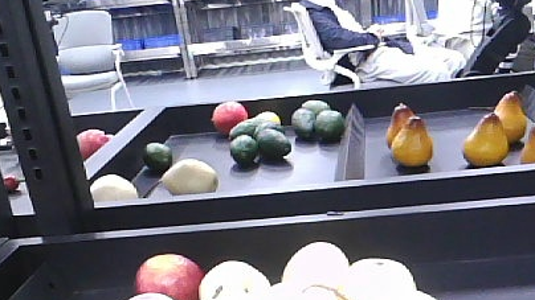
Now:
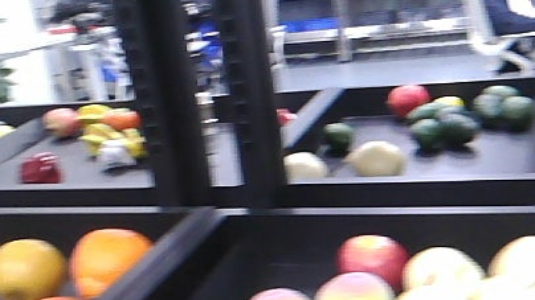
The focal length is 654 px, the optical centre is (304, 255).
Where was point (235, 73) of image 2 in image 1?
[17, 97]
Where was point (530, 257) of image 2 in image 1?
[312, 262]
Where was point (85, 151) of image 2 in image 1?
out of view
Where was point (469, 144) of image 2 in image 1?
[286, 157]
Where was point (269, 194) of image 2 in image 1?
[69, 221]
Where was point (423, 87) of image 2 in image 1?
[241, 104]
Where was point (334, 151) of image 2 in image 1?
[153, 171]
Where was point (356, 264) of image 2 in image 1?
[151, 285]
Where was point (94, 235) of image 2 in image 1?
out of view
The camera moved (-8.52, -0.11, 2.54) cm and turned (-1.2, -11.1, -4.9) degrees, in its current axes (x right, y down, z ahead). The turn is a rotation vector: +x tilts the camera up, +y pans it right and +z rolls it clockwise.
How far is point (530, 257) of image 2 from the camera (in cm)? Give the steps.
In image 1: (312, 262)
Lens distortion: small
Corrected for the turn = (312, 262) rotated by (1.2, 11.1, 4.9) degrees = (440, 254)
Disparity in x = 440 - 530 = -90 px
Pixels from centre = 440 - 304 = 136 px
Depth = (focal length * move right - pixels from centre * move ahead) / disparity = (654 * (-8.52) - 136 * 2.54) / (-90) = (-5572.08 - 345.44) / (-90) = -5917.52 / (-90) = 65.8 cm
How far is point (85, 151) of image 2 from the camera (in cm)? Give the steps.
In image 1: out of view, so can't triangulate
Depth by eye: about 154.8 cm
